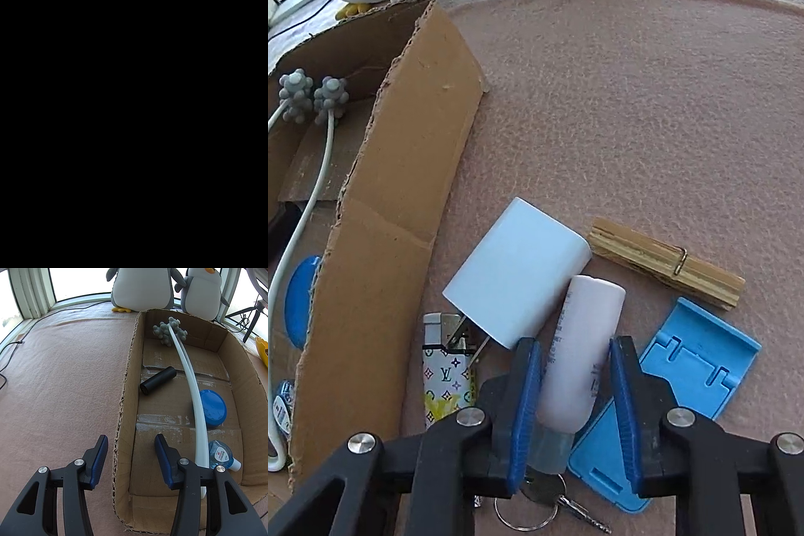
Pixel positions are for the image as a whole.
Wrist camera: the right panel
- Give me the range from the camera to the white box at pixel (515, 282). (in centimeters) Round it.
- 12cm
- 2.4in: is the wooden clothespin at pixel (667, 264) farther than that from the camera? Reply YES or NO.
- YES
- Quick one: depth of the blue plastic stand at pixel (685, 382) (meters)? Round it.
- 0.12m
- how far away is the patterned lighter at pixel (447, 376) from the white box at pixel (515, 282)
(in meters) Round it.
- 0.05m
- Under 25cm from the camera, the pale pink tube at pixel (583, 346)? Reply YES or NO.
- YES
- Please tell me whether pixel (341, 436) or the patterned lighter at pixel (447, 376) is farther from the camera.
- the patterned lighter at pixel (447, 376)
